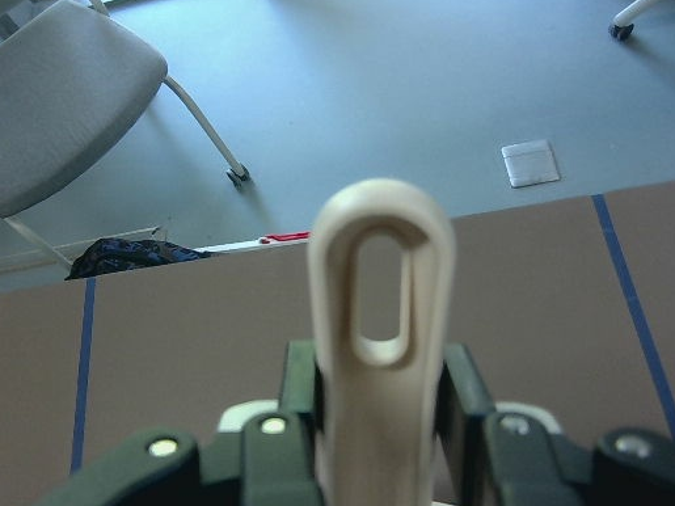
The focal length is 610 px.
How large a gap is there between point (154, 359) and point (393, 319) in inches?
8.41

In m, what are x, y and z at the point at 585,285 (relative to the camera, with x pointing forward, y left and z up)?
(0.496, -0.201, -0.026)

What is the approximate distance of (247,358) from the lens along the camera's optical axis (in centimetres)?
51.9

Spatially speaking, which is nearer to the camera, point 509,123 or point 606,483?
point 606,483

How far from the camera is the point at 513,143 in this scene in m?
1.484

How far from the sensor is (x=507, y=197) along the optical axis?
1.420 metres

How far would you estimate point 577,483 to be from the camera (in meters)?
0.101

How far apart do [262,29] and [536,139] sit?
888 mm

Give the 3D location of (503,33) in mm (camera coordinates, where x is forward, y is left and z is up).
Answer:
(1652, -455, 601)

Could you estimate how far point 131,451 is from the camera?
9.8cm

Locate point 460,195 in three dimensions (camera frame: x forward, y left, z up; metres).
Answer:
(1.444, -0.293, 0.136)

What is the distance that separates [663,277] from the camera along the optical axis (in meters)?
0.488

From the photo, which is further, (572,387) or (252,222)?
(252,222)

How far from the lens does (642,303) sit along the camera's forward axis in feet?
1.579

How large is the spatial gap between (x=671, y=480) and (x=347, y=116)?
5.155ft

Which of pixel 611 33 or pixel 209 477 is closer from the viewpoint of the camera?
pixel 209 477

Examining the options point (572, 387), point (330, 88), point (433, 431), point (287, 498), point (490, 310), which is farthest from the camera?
point (330, 88)

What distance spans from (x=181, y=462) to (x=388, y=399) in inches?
2.35

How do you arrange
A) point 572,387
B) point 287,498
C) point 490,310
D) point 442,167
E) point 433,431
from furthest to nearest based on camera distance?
point 442,167
point 490,310
point 572,387
point 433,431
point 287,498

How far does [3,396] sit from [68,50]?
0.905 metres

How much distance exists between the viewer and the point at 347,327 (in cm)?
13.9

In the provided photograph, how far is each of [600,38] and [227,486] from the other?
174.8 cm

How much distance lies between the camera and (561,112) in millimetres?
1502
